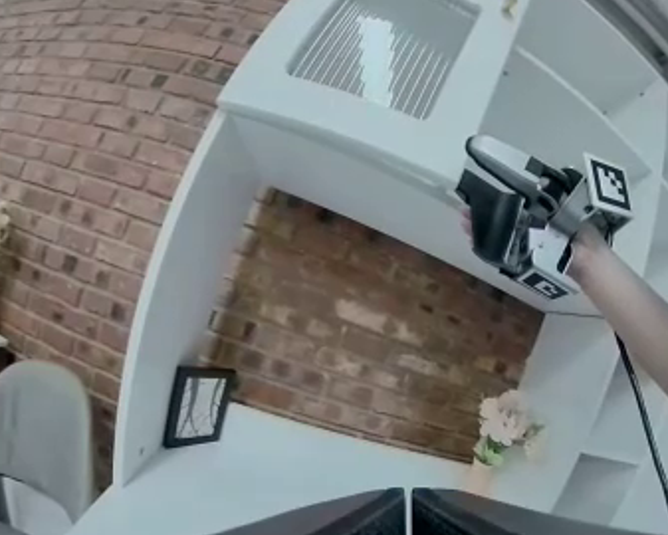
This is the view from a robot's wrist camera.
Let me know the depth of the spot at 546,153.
22.1 in

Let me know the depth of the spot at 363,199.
18.9 in

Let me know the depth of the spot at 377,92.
14.8 in

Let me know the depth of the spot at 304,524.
2.7 in

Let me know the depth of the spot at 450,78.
14.4 in

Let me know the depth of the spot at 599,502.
15.0 in

